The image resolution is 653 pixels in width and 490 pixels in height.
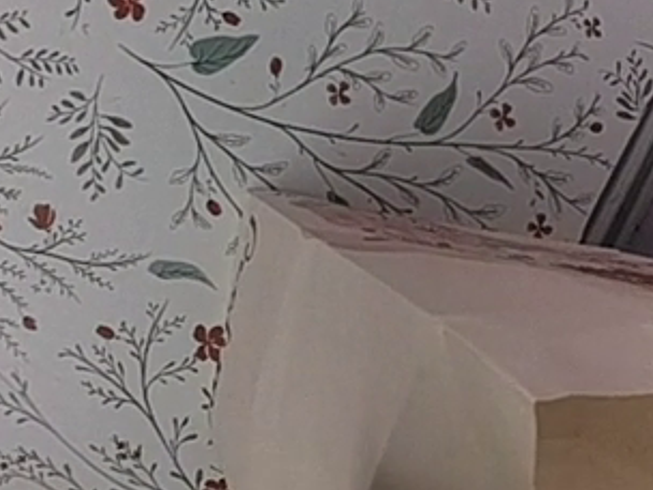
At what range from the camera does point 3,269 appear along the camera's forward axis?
319 millimetres

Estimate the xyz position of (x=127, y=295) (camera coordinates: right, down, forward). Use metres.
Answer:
(-0.093, 0.024, 0.333)

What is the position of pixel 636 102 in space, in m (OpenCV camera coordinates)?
(0.174, -0.080, 0.380)

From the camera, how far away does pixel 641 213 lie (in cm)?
39.0

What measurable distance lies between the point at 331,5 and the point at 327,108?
0.163ft

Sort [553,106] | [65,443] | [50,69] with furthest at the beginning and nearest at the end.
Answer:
[553,106]
[65,443]
[50,69]

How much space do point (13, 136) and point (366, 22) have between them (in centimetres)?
17.5

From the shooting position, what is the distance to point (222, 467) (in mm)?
341

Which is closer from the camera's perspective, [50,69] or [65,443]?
[50,69]

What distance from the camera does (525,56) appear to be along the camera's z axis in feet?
1.186

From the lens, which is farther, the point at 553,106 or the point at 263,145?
the point at 553,106

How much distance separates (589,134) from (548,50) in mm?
52

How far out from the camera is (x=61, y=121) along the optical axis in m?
0.317

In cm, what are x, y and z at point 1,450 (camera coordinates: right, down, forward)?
(-16.1, 10.0, 32.8)

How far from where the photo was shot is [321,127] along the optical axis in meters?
0.344

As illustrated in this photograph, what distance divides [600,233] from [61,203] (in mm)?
279

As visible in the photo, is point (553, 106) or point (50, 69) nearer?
point (50, 69)

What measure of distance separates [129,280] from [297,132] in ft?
0.342

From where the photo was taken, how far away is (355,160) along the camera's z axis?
1.145 ft

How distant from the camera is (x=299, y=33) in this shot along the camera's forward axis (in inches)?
13.20

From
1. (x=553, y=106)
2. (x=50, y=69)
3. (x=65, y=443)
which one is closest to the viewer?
(x=50, y=69)

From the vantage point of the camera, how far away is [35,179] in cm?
31.8

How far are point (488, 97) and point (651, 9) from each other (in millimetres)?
120
